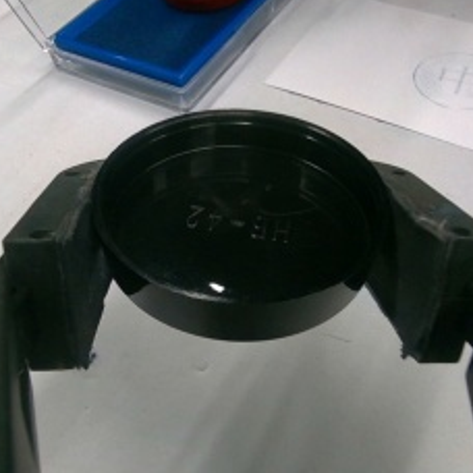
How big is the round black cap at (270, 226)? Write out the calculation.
True span ≈ 5.8 cm
Endpoints: (94, 226), (386, 226)
Span in pixels = 386 − 94 = 292 px
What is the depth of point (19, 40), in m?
0.26
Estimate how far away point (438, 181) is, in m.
0.17
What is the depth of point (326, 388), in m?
0.13
